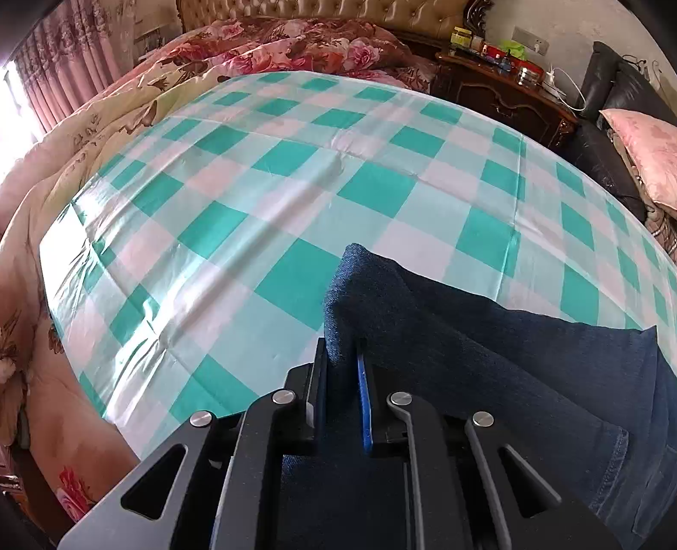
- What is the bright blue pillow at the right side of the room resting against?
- The pillow is pink, not bright blue.
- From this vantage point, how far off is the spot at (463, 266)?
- Approximately 18.9 centimetres.
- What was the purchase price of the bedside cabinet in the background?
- The photo cannot show its price.
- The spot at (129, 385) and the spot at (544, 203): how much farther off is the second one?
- Approximately 8.0 centimetres.
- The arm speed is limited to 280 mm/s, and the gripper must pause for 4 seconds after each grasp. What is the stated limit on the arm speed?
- 280 mm/s.
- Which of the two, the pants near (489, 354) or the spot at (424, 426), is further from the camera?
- The pants near (489, 354).
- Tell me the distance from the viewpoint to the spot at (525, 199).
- Approximately 23.0 centimetres.
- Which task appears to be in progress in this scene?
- Handling or folding a dark denim garment.
